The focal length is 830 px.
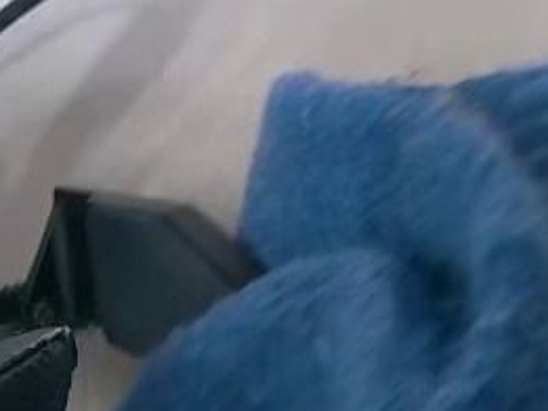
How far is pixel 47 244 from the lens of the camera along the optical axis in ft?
0.534

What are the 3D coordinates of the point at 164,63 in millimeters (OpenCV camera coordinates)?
(-29, -37, 223)

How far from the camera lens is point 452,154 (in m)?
0.096

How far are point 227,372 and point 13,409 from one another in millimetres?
25

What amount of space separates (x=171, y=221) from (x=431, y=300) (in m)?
0.057

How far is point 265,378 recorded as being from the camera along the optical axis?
9.2 cm

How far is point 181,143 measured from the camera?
198 millimetres

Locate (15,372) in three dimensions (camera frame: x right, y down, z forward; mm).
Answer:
(-26, 17, 82)

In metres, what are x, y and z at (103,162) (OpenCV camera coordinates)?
(-0.044, -0.011, 0.216)

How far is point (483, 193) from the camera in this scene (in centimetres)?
9.0

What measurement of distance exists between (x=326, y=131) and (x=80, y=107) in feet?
0.458

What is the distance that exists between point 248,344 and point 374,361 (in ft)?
0.056

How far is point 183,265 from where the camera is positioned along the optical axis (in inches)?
5.18

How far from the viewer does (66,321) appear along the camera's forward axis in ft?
0.537

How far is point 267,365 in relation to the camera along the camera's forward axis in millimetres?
93

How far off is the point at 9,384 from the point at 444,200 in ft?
0.169

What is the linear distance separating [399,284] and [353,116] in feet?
0.096

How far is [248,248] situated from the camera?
0.129 m
